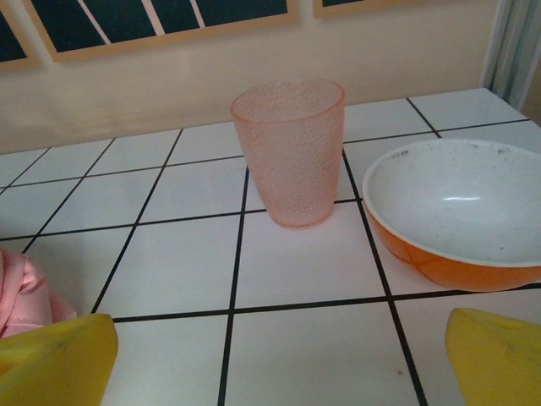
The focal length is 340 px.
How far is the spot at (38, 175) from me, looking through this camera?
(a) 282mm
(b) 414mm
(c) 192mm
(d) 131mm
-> b
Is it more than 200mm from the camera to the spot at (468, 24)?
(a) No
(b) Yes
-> b
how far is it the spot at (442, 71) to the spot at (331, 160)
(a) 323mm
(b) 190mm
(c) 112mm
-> a
